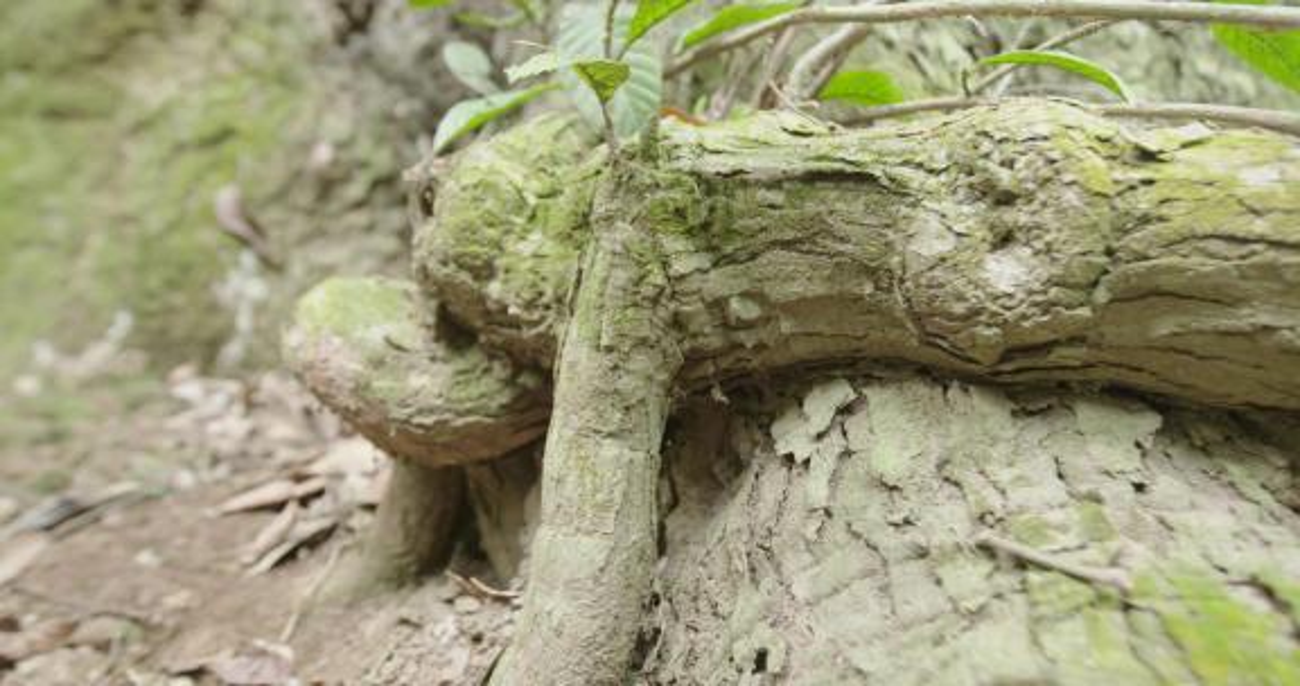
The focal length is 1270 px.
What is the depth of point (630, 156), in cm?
79.1
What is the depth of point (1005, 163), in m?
0.72
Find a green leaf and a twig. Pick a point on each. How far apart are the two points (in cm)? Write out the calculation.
Green leaf: at (1064, 64), depth ≈ 78.8 cm
Twig: at (1057, 565), depth ≈ 66.9 cm
Difference in the image plane ≈ 29.3 cm
Depth difference = 78.8 - 66.9 = 11.9 cm
Distance = √(difference in the image plane² + depth difference²) = √(29.3² + 11.9²) = 31.6 cm
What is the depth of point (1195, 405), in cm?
73.9
